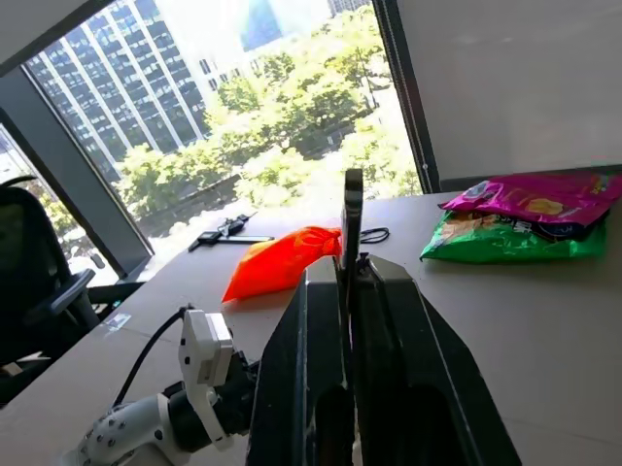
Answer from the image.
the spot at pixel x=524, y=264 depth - 18 inches.
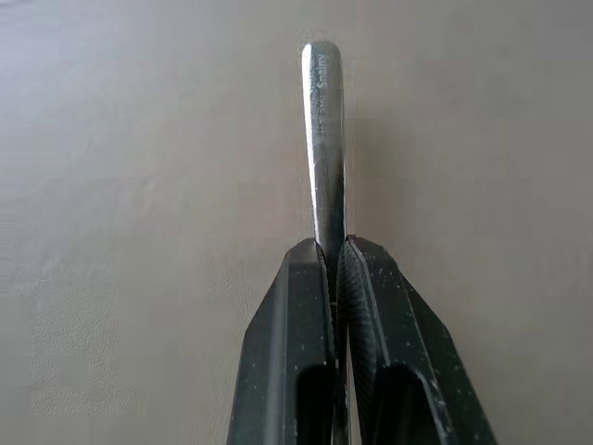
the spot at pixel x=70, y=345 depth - 4 inches.
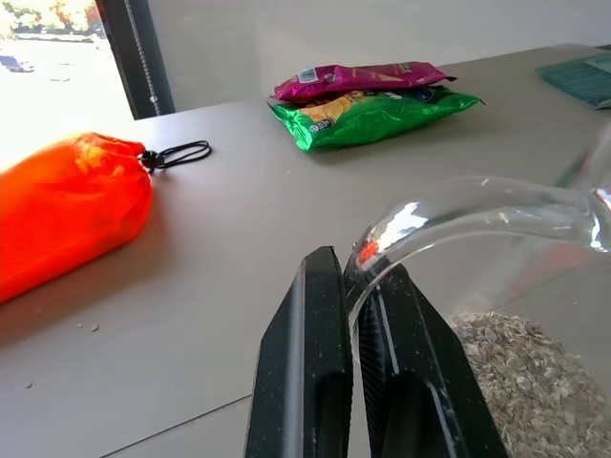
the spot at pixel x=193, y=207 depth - 12 inches.
